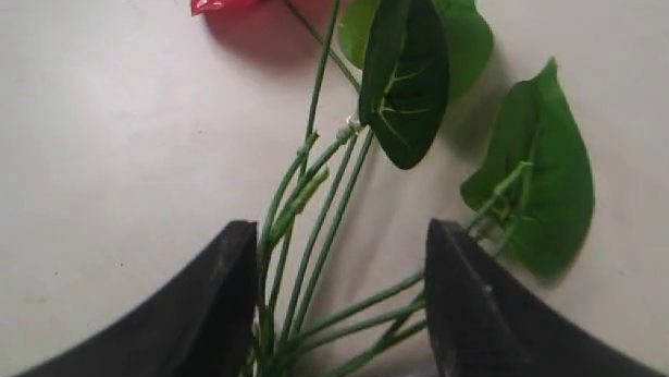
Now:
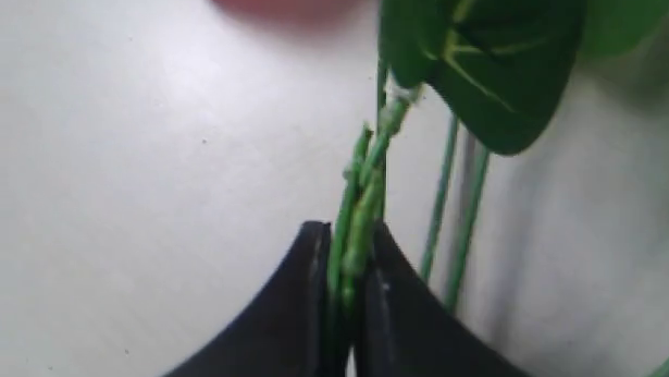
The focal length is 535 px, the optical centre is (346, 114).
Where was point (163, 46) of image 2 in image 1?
[173, 62]
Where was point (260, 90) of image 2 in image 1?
[241, 102]
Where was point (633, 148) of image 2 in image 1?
[461, 166]
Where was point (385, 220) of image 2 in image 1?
[315, 193]
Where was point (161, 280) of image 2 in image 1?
[155, 219]
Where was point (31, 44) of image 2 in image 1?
[63, 43]
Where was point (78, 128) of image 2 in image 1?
[99, 109]
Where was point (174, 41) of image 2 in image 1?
[182, 60]
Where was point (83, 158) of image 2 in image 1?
[100, 131]
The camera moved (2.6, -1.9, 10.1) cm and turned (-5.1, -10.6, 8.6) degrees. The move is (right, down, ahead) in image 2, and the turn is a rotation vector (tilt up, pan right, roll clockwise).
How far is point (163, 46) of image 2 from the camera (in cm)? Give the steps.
Match in image 1: (173, 62)
Lens distortion: small
Corrected for the turn = (173, 62) rotated by (5.1, 10.6, -8.6) degrees = (267, 35)
Shift in x = 267 - 163 = 104 px
Pixels from centre = 267 - 346 = -79 px
Depth = (focal length * move right - pixels from centre * move ahead) / shift = (535 * 2.6 - (-79) * 10.1) / 104 = (1391 - (-797.9)) / 104 = 2188.9 / 104 = 21.0 cm
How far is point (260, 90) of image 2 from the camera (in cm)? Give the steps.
Match in image 1: (241, 102)
Lens distortion: small
Corrected for the turn = (241, 102) rotated by (5.1, 10.6, -8.6) degrees = (337, 63)
Shift in x = 337 - 260 = 77 px
Pixels from centre = 337 - 346 = -9 px
Depth = (focal length * move right - pixels from centre * move ahead) / shift = (535 * 2.6 - (-9) * 10.1) / 77 = (1391 - (-90.9)) / 77 = 1481.9 / 77 = 19.2 cm
